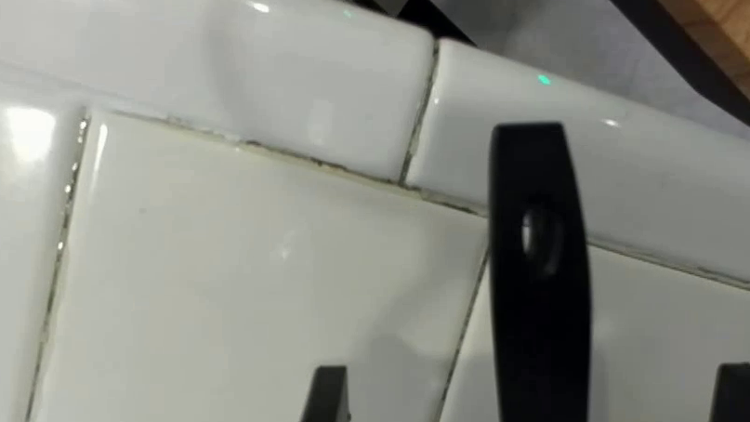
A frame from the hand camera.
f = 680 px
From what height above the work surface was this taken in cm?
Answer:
18.8 cm.
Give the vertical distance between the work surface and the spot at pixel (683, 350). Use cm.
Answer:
0.0 cm.
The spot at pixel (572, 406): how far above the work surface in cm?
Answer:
5.1 cm.
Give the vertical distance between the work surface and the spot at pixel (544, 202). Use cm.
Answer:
5.1 cm.
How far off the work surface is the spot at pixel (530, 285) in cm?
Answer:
5.2 cm.
